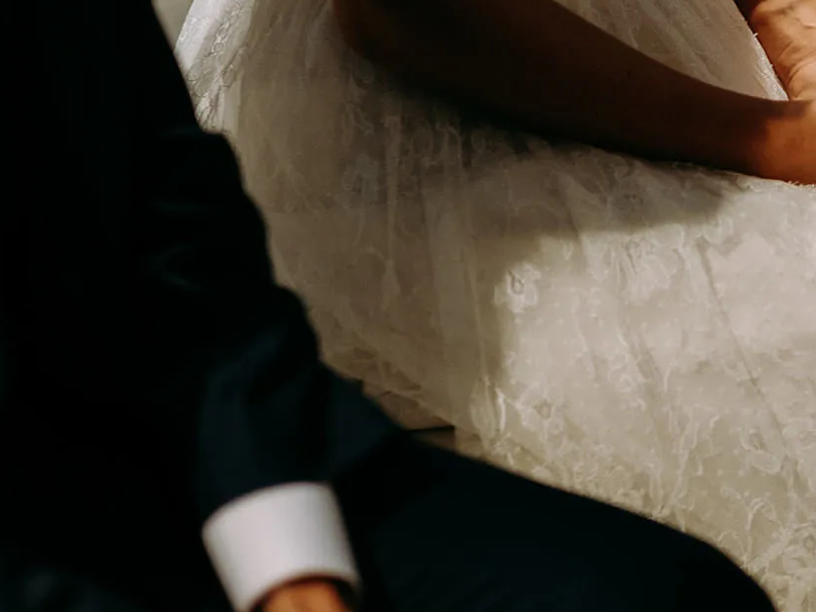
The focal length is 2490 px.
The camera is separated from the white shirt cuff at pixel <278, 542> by 153 centimeters.
